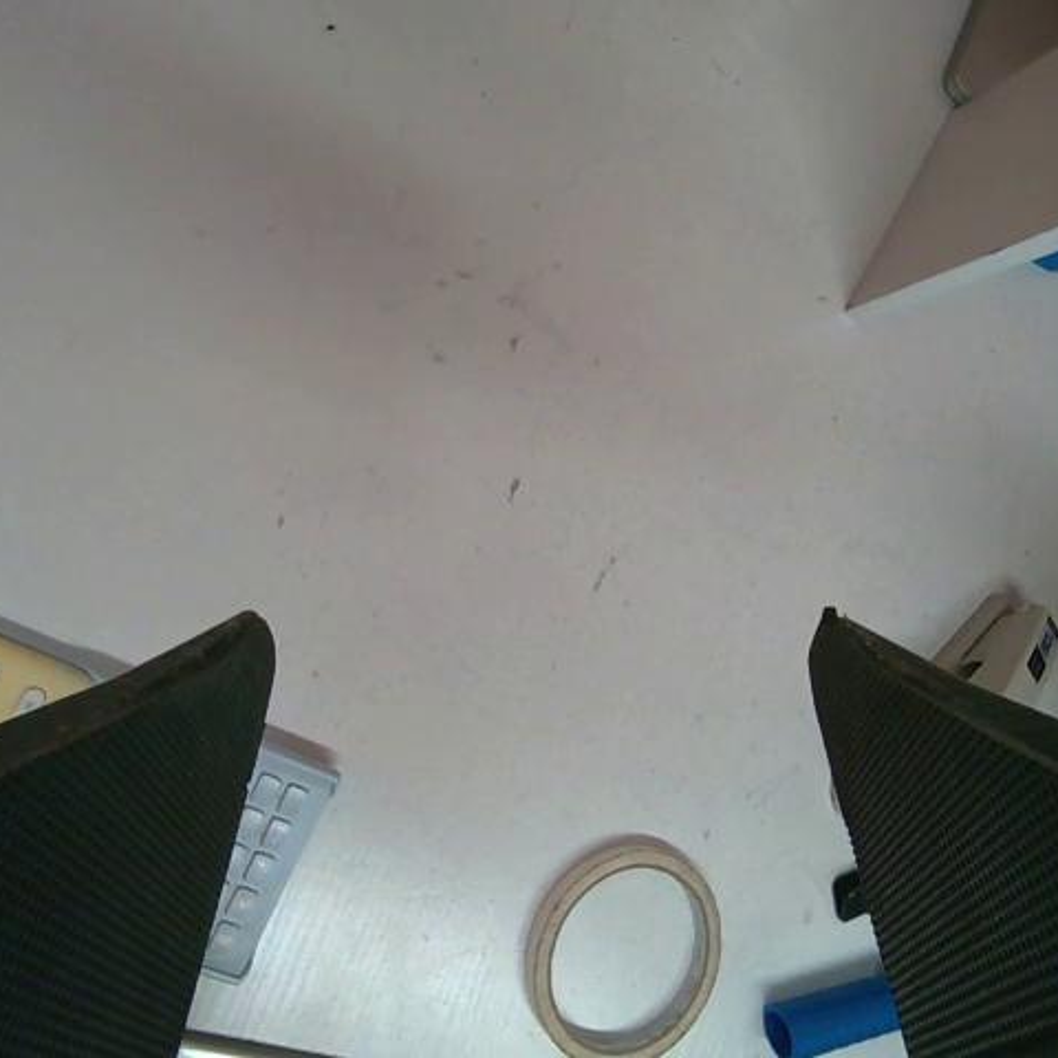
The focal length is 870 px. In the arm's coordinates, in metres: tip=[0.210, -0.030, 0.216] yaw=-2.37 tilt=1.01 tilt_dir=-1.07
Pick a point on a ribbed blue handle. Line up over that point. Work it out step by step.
Ribbed blue handle: pixel (829, 1019)
Spot straight below the gripper: (331, 608)
Error right in the image ≈ 0.226 m
Error up in the image ≈ -0.191 m
Image right, in the arm's axes = (cos(yaw), sin(yaw)) = (cos(-2.37), sin(-2.37)) = (-0.717, -0.697)
Image up, in the arm's axes = (-sin(yaw), cos(yaw)) = (0.697, -0.717)
Move = error right × image right + error up × image up = 0.226 × (-0.717, -0.697) + (-0.191) × (0.697, -0.717) = (-0.295, -0.021) m
Target = tip + move = (0.210, -0.030) + (-0.295, -0.021) = (-0.085, -0.051) m
Distance to move = √((-0.295)² + (-0.021)²) = 0.296 m
Lined up already (within 0.02 m)? 0.296 ≥ 0.02, so no
